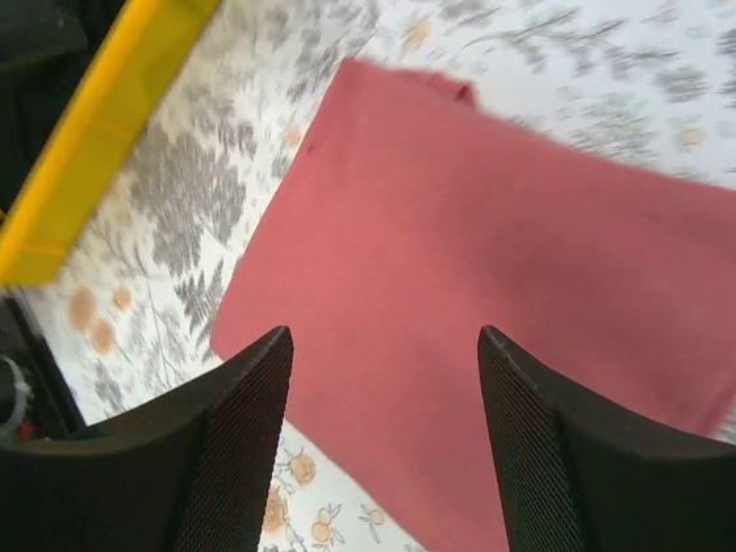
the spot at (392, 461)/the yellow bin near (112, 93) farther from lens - The yellow bin near (112, 93)
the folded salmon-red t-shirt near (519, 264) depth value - 252 millimetres
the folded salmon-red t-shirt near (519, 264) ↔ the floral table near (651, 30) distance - 136 millimetres
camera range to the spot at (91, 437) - 73 millimetres
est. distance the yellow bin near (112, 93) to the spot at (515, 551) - 417 millimetres
